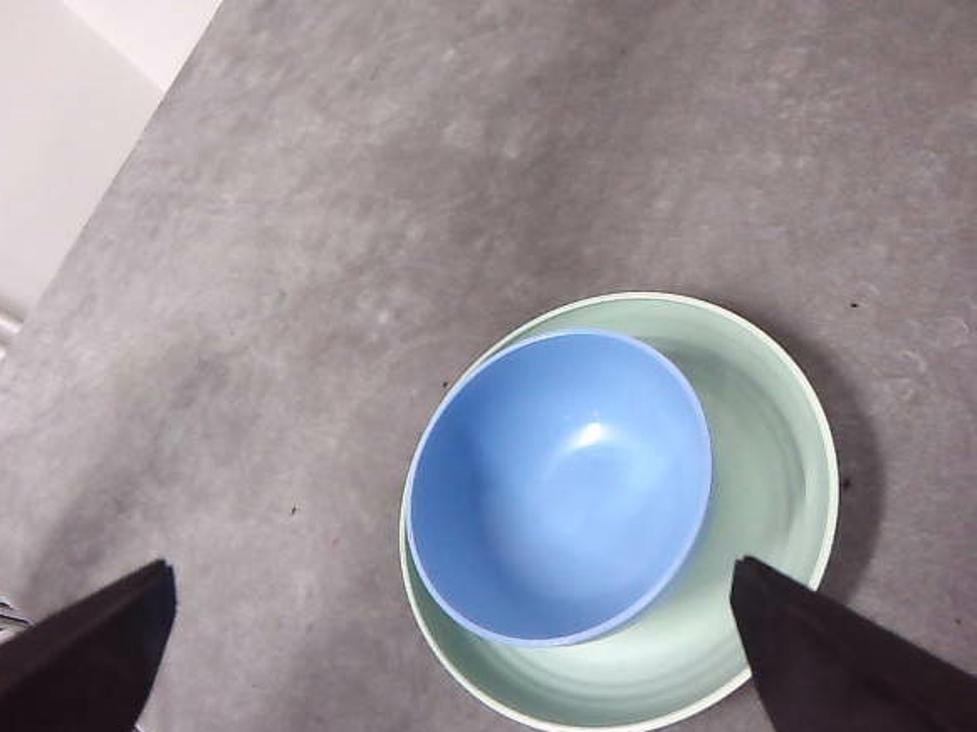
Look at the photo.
Prompt: From the jaws, how far left or right is the bowl located at column 561, row 474?
Options: left by 2.1 inches | right by 2.1 inches
Response: right by 2.1 inches

Prompt: What is the remaining forward travel for the fingers to reach the bowl located at column 561, row 474?
Options: 8.8 inches | 16.0 inches
Response: 8.8 inches

